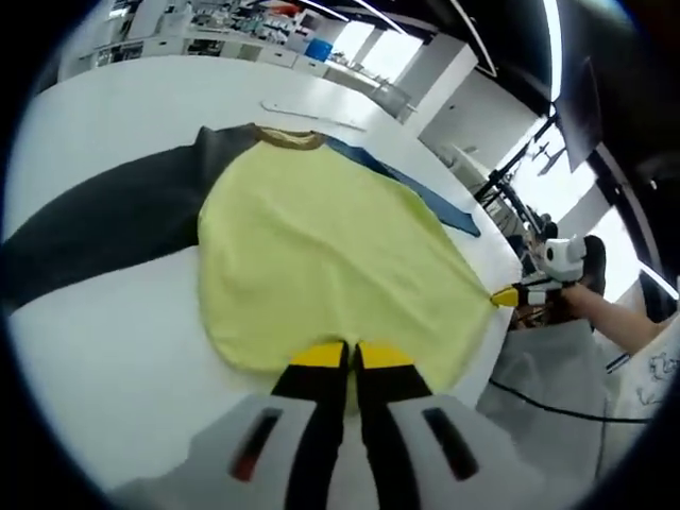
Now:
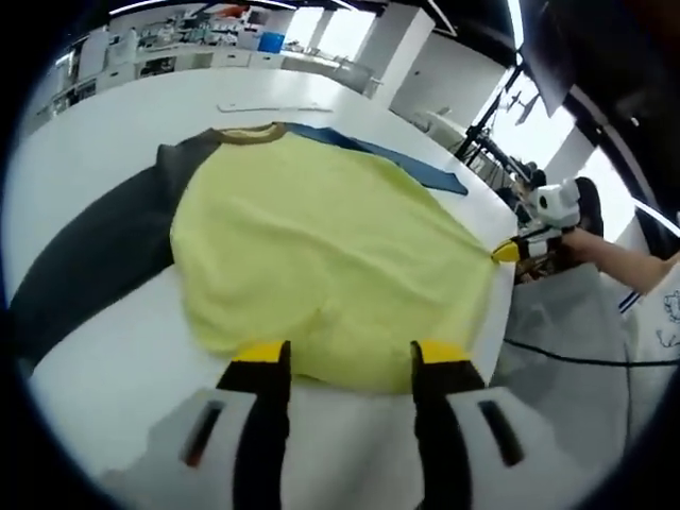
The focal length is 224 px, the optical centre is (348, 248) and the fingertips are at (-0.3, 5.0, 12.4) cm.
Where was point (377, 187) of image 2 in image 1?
[398, 214]
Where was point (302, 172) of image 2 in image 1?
[331, 186]
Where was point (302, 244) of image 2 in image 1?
[321, 255]
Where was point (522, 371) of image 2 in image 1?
[501, 412]
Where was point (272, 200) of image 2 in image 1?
[300, 207]
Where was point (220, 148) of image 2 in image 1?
[258, 144]
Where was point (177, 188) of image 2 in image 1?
[213, 173]
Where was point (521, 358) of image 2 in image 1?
[502, 400]
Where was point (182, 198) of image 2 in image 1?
[215, 183]
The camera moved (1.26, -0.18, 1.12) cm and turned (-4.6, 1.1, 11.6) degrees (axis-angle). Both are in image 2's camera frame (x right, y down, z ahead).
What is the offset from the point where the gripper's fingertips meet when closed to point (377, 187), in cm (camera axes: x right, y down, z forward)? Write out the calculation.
Match in image 1: (398, 214)
Lens distortion: small
Without the rotation = (398, 214) rotated by (4.6, -1.1, -11.6) degrees = (385, 186)
Shift in x = 385 − 377 = 8 px, too small to triangulate
Depth by eye ≈ 31.1 cm
Right of the camera ≈ 4.2 cm
Down from the camera ≈ -8.7 cm
Offset = (right, down, depth) − fingertips = (4.2, -8.7, 31.1) − (-0.3, 5.0, 12.4) = (4.5, -13.7, 18.7) cm
Between the fingers? no
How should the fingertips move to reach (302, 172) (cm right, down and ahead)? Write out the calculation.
Match in image 1: (331, 186)
Lens distortion: too large to triangulate
Depth by eye ≈ 26.4 cm
Right of the camera ≈ -5.8 cm
Down from the camera ≈ -9.4 cm
Offset = (right, down, depth) − fingertips = (-5.8, -9.4, 26.4) − (-0.3, 5.0, 12.4) = (-5.5, -14.4, 14.0) cm
Between the fingers? no
